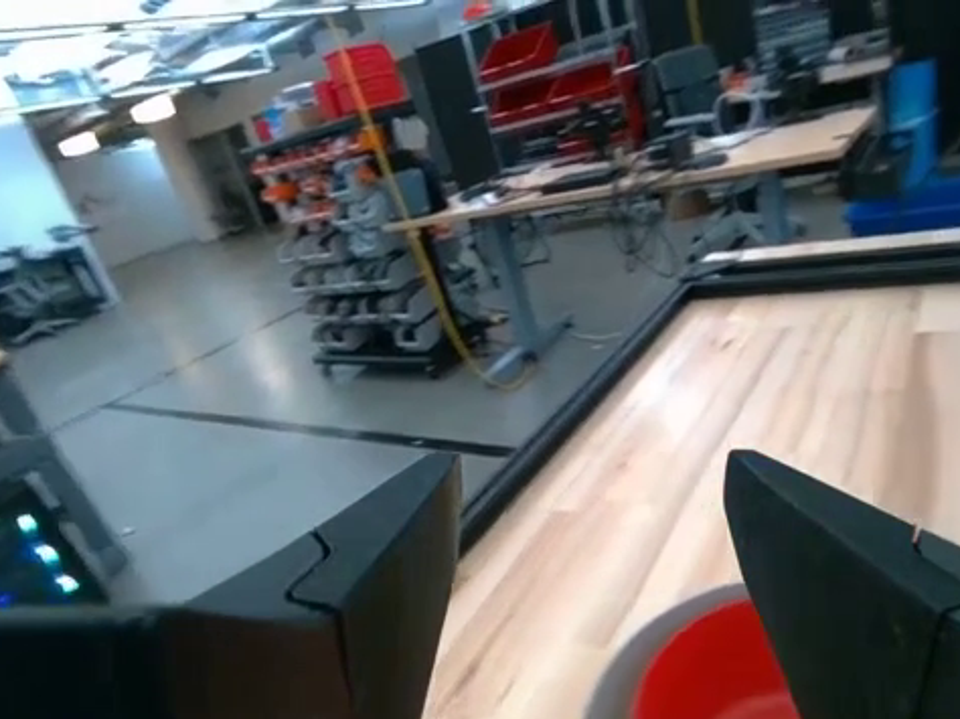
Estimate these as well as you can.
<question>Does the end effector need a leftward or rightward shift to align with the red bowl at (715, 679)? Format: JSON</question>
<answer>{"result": "right"}</answer>
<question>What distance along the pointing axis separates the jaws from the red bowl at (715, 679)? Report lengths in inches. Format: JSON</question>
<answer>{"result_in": 4.4}</answer>
